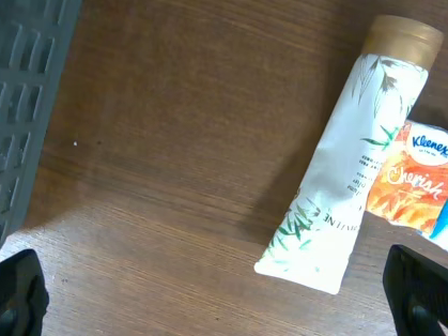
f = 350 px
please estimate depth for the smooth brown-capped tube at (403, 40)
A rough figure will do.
The depth is 0.23 m.
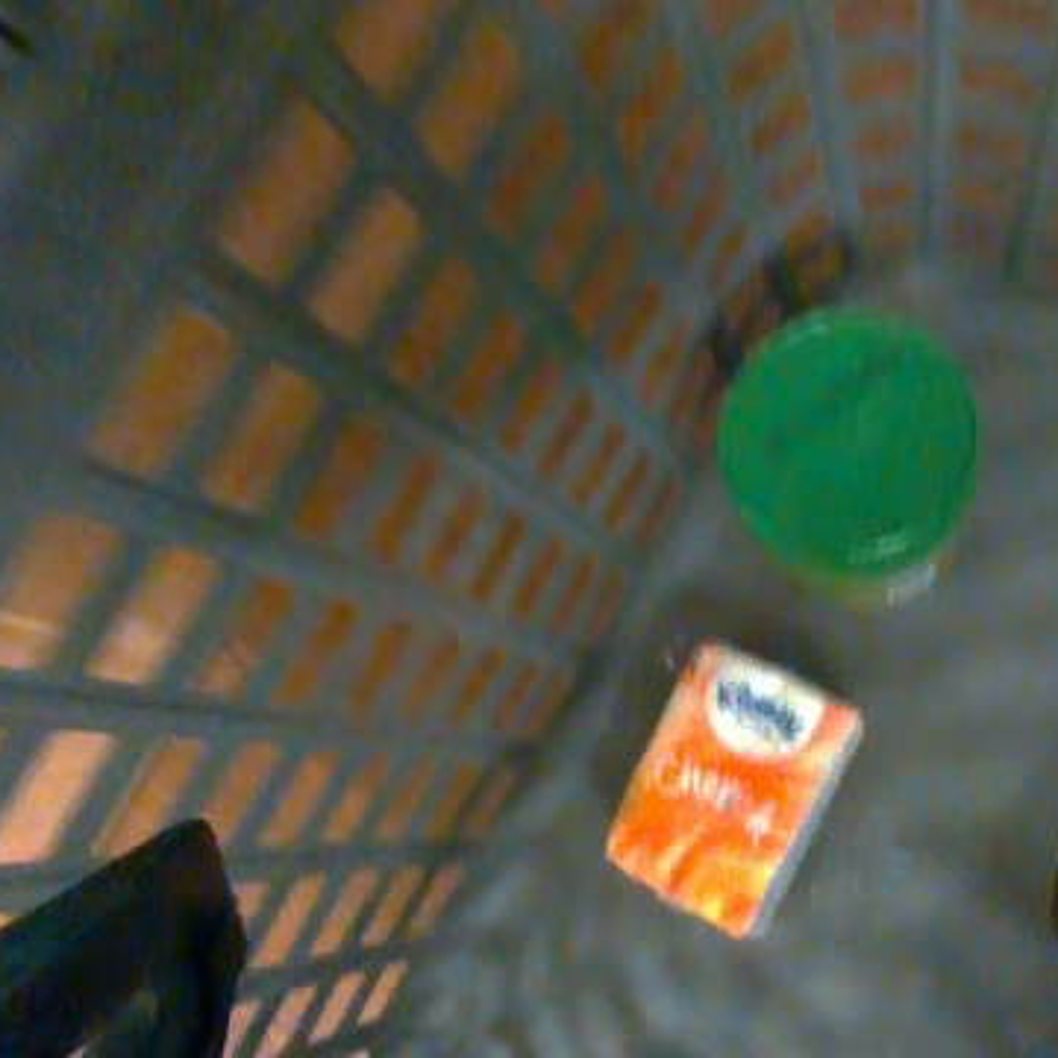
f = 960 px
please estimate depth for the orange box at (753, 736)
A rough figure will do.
The depth is 0.29 m.
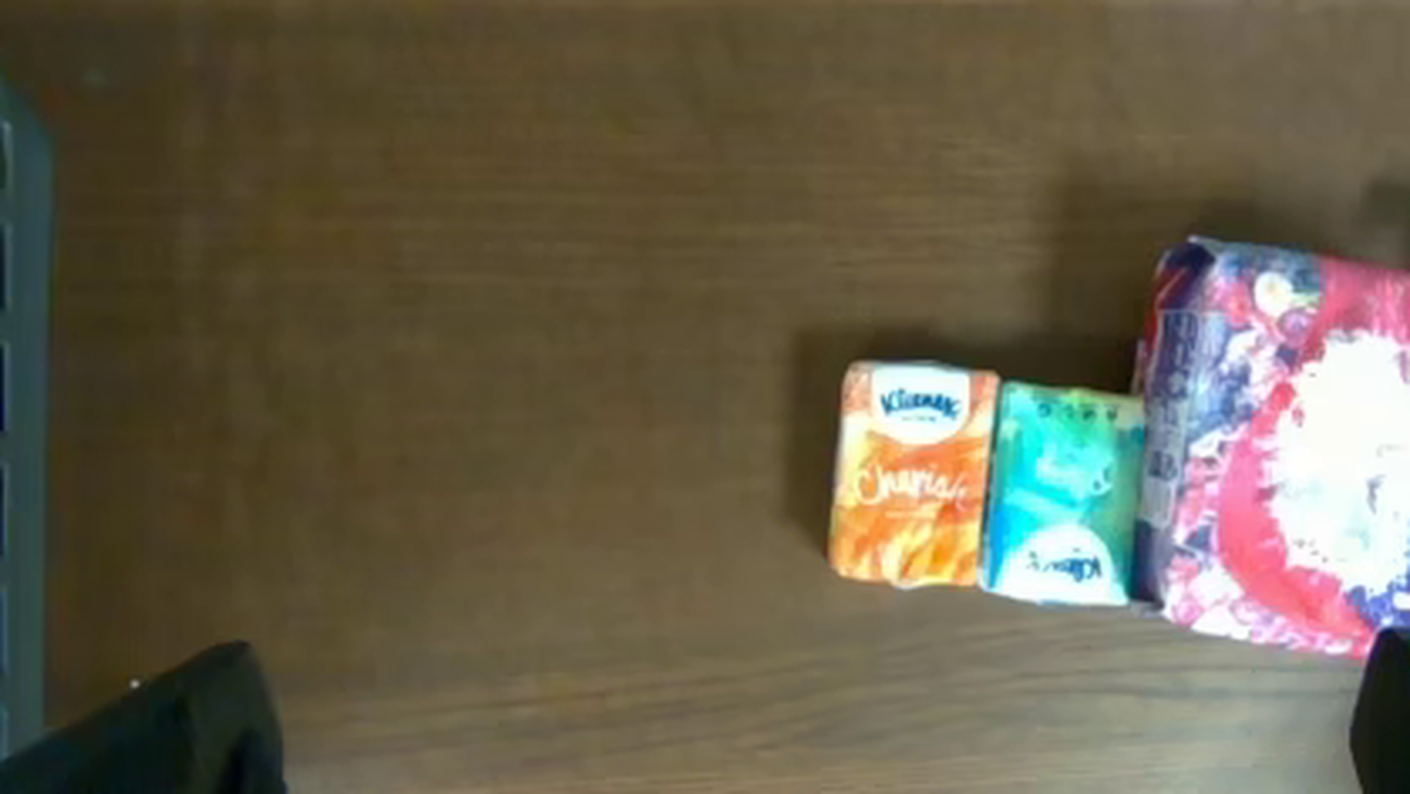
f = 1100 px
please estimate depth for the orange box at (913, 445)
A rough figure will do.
The depth is 0.38 m.
